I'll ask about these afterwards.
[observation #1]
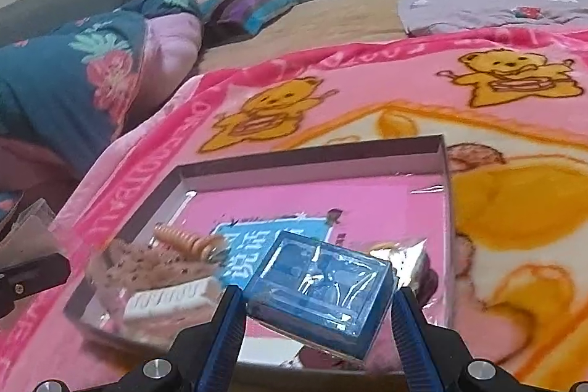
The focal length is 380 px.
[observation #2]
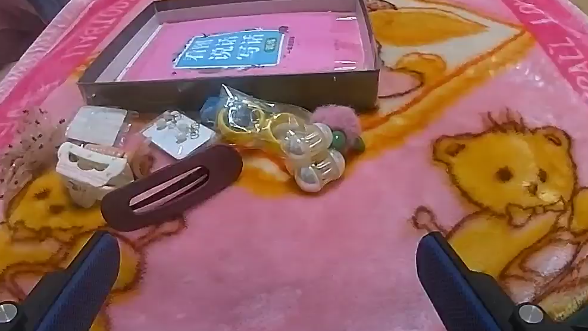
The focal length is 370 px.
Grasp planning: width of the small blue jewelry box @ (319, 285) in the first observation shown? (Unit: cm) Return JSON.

{"estimate_cm": 4.3}

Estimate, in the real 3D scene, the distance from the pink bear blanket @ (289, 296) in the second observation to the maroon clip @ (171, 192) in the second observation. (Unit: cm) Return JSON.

{"estimate_cm": 10.6}

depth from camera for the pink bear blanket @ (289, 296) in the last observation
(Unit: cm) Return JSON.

{"estimate_cm": 20.2}

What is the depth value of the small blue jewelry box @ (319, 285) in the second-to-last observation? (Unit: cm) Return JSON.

{"estimate_cm": 11.3}

